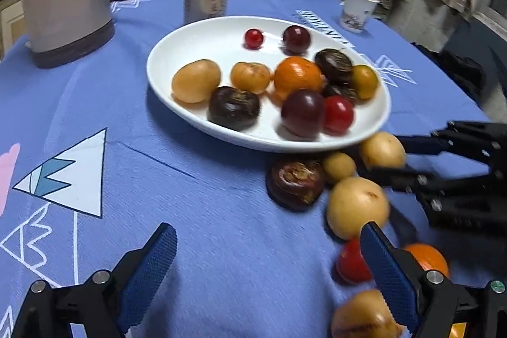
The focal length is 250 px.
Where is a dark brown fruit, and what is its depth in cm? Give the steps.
Location: (235, 109)
Edge pixels: (208, 102), (258, 115)
Span in the image = √((258 - 208)² + (115 - 102)²) = 52 px
Actual span ≈ 4.2 cm
Depth = focal length × actual span / span in the image = 250 × 4.2 / 52 = 20.2 cm
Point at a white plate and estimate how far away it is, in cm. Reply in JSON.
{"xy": [217, 39], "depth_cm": 29.9}
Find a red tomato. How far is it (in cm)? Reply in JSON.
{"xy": [350, 264], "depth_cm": 13.5}
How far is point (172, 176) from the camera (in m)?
0.180
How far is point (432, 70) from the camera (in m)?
0.416
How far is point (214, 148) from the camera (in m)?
0.202
